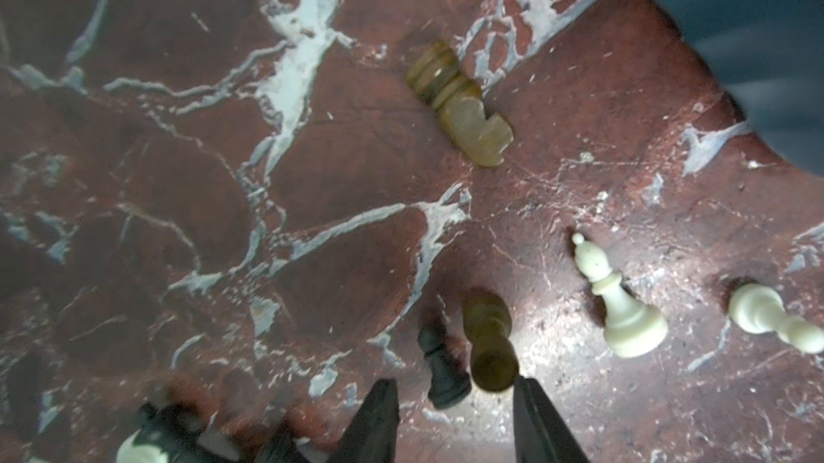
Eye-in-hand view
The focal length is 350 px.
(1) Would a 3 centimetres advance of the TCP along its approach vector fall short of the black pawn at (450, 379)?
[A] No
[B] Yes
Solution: [A] No
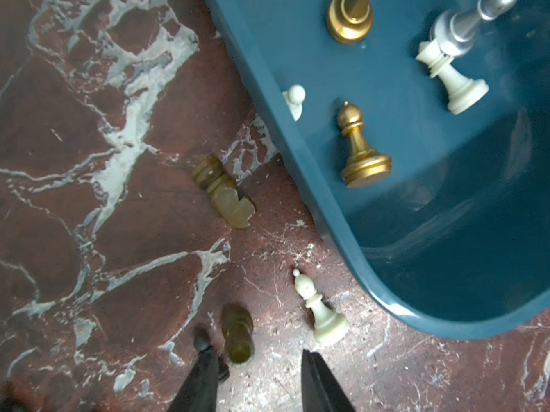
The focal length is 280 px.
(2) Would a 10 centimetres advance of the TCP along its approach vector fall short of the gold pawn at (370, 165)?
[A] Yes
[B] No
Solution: [B] No
